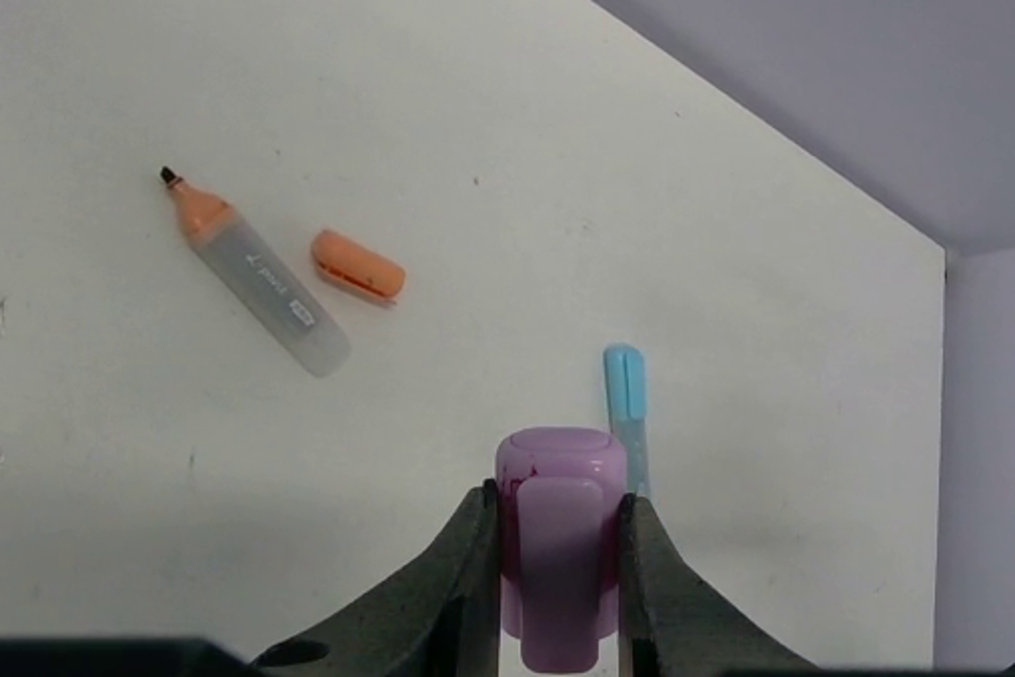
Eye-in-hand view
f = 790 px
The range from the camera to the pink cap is 5.5in.
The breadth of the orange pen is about 1.0in.
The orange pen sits 13.1in from the camera.
